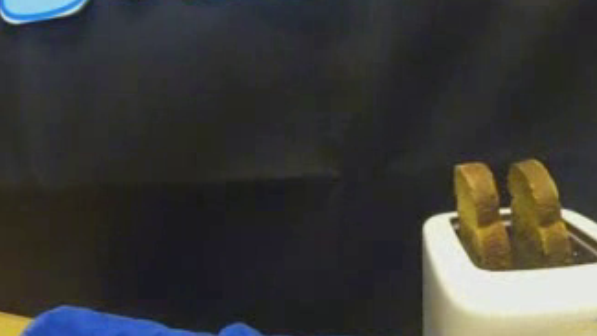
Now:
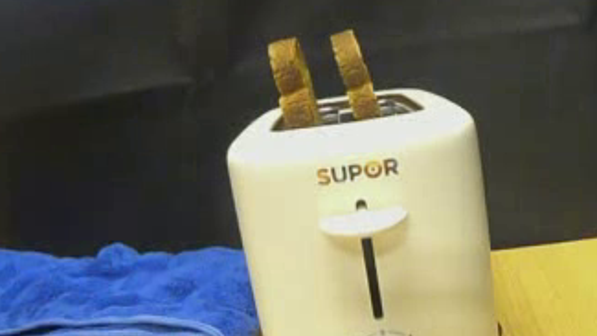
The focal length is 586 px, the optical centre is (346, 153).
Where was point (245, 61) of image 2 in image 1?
[400, 162]
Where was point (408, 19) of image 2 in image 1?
[559, 133]
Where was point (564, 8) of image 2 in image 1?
out of view
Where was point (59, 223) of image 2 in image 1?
[179, 297]
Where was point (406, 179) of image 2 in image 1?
out of view
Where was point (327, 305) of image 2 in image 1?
out of view
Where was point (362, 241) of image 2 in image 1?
out of view
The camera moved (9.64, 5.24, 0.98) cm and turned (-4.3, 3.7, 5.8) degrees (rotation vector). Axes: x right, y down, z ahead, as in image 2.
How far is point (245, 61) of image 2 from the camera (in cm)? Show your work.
Same point in image 1: (400, 162)
Lens distortion: too large to triangulate
Depth ≈ 47.8 cm
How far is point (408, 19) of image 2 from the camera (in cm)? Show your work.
Same point in image 1: (559, 133)
Lens distortion: too large to triangulate
Depth ≈ 47.0 cm
